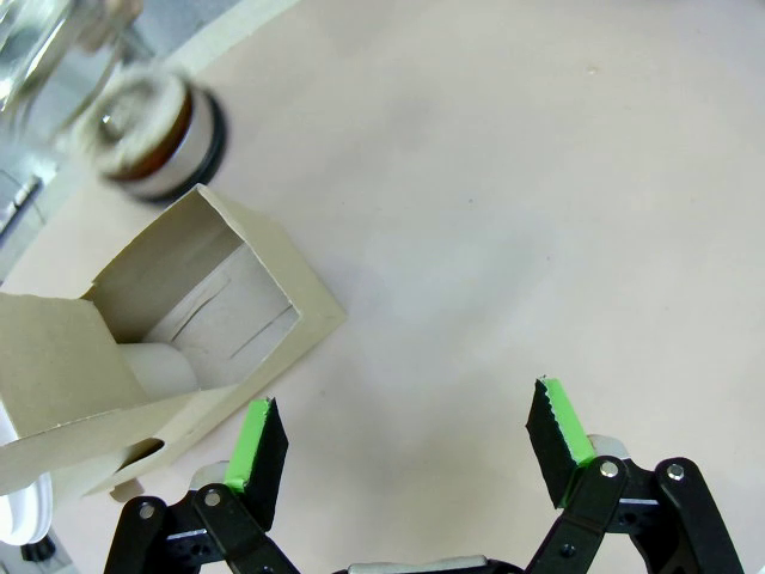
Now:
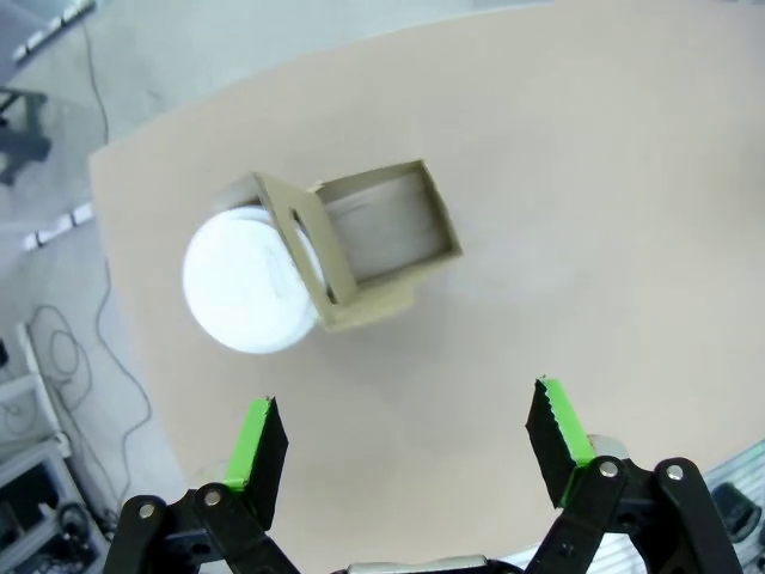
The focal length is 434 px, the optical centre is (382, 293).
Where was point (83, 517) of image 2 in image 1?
out of view
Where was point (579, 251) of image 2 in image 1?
[549, 240]
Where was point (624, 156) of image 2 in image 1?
[559, 79]
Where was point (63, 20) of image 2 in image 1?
[17, 203]
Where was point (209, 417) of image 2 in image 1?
out of view
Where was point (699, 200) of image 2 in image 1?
[692, 98]
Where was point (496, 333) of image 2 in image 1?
[462, 415]
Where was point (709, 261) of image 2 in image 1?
[745, 176]
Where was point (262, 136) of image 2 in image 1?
[96, 249]
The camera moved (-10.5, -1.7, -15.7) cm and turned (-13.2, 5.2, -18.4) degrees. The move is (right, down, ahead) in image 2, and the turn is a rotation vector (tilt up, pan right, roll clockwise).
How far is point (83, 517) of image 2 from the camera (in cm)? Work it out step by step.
Match in image 1: out of view, so can't triangulate
Depth ≈ 137.8 cm
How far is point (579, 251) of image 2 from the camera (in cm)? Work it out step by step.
Match in image 1: (549, 240)
Lens distortion: too large to triangulate
Depth ≈ 40.8 cm
